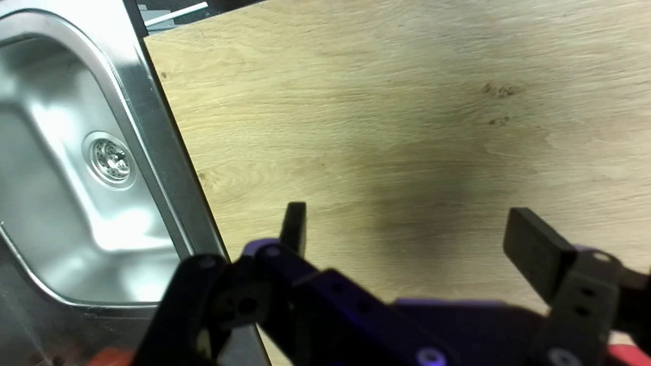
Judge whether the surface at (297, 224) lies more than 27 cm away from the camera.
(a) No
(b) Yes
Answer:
(a)
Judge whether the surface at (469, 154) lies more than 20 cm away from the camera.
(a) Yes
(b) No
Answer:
(a)
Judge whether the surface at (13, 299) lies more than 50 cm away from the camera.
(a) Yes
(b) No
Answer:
(a)
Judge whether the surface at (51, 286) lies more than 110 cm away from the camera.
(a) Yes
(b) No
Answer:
(b)
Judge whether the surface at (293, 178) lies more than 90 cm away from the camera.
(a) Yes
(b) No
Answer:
(b)
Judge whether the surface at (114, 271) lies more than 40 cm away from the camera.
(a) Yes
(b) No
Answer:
(a)
